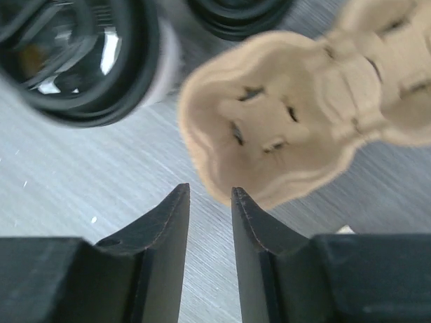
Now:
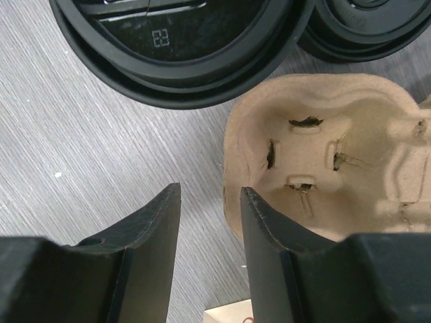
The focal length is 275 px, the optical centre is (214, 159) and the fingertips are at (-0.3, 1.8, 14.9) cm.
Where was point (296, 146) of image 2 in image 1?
[254, 116]
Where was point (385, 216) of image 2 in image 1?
[342, 138]
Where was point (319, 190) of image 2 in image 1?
[291, 144]
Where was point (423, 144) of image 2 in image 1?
[333, 66]
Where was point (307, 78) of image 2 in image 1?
[214, 60]
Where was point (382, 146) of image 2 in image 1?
[308, 82]
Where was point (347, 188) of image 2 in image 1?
[312, 130]
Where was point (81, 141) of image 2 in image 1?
[99, 186]
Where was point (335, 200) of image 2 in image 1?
[303, 145]
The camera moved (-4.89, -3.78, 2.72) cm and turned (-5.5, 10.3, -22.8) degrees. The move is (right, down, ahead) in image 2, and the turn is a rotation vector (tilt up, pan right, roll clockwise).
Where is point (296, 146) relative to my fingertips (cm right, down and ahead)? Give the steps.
Match in image 1: (254, 116)
Lens distortion: small
Corrected for the turn = (254, 116) rotated by (5.5, -10.3, 22.8) degrees = (225, 99)
Shift in x = 225 - 296 = -71 px
Pixels from centre = 225 - 214 = 11 px
Depth = (focal length * move right - pixels from centre * move ahead) / shift = (275 * (-4.89) - 11 * 2.72) / (-71) = (-1344.75 - 29.92) / (-71) = -1374.67 / (-71) = 19.4 cm
Right of the camera = (x - centre x) * depth / focal length = (296 - 214) * 19.4 / 275 = 5.8 cm
Down from the camera = (y - centre y) * depth / focal length = (146 - 159) * 19.4 / 275 = -0.9 cm
From the fingertips = (right, down, depth) - fingertips = (5.8, -0.9, 19.4) - (-0.3, 1.8, 14.9) = (6.1, -2.7, 4.5) cm
Between the fingers? no
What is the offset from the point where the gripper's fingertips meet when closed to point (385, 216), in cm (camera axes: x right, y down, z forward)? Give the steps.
Match in image 1: (342, 138)
Lens distortion: small
Corrected for the turn = (342, 138) rotated by (5.5, -10.3, 22.8) degrees = (291, 153)
Shift in x = 291 - 385 = -94 px
Pixels from centre = 291 - 214 = 77 px
Depth = (focal length * move right - pixels from centre * move ahead) / shift = (275 * (-4.89) - 77 * 2.72) / (-94) = (-1344.75 - 209.44) / (-94) = -1554.19 / (-94) = 16.5 cm
Right of the camera = (x - centre x) * depth / focal length = (385 - 214) * 16.5 / 275 = 10.3 cm
Down from the camera = (y - centre y) * depth / focal length = (216 - 159) * 16.5 / 275 = 3.4 cm
From the fingertips = (right, down, depth) - fingertips = (10.3, 3.4, 16.5) - (-0.3, 1.8, 14.9) = (10.6, 1.6, 1.6) cm
Between the fingers? no
